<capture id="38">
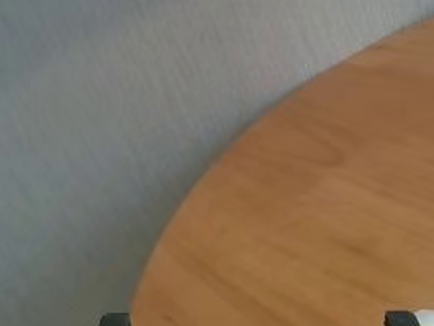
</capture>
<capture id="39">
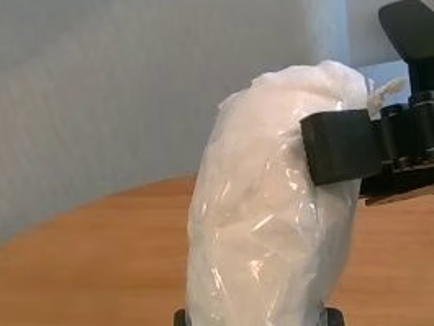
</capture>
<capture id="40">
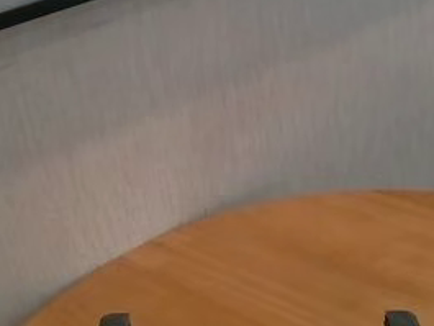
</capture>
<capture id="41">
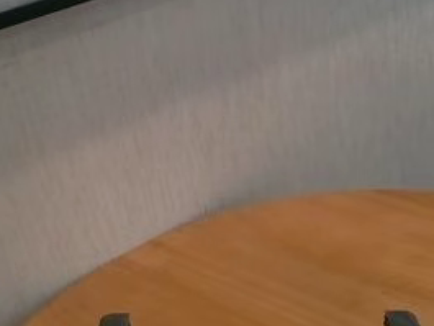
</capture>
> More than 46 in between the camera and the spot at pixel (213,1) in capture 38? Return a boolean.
False
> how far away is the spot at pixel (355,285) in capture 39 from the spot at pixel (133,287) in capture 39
6.8 in.
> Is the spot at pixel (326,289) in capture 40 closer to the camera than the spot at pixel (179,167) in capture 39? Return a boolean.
True
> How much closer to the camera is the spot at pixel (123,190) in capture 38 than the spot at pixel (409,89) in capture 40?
8.1 in.
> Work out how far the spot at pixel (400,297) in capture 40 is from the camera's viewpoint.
19.3 in.
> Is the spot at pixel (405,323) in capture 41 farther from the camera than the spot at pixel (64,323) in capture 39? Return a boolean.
False
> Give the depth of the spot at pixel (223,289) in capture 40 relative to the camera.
20.9 in.
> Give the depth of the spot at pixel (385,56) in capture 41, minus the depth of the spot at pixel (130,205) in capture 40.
4.8 in.
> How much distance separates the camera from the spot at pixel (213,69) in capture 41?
22.9 in.
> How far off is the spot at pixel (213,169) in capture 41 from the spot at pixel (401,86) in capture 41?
10.3 in.
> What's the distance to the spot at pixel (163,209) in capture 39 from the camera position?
22.8 in.
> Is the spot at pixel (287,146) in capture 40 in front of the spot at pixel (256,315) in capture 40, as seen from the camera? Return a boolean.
False
